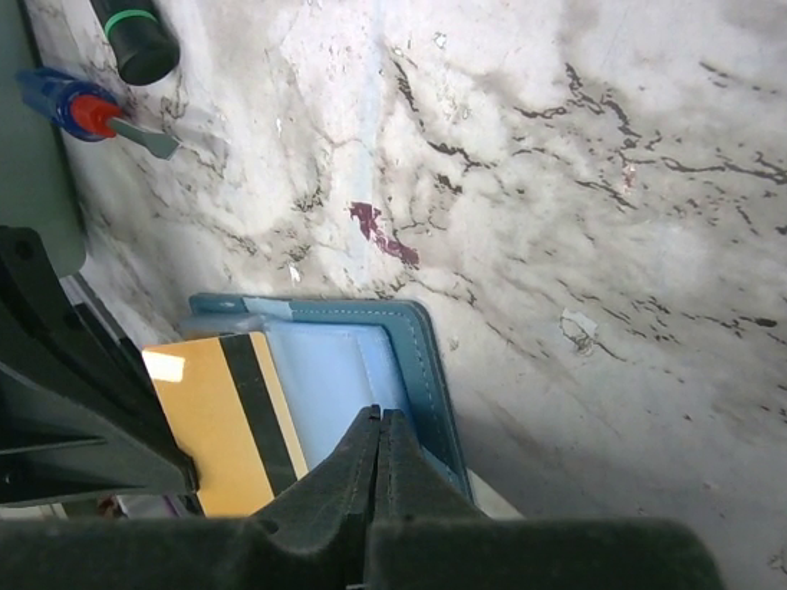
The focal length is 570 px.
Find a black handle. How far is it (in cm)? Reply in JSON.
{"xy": [147, 50], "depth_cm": 17.1}
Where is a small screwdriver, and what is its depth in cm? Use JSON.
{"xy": [69, 101], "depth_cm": 22.9}
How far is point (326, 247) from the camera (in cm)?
15.6
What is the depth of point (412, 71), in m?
0.109
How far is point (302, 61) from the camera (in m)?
0.133
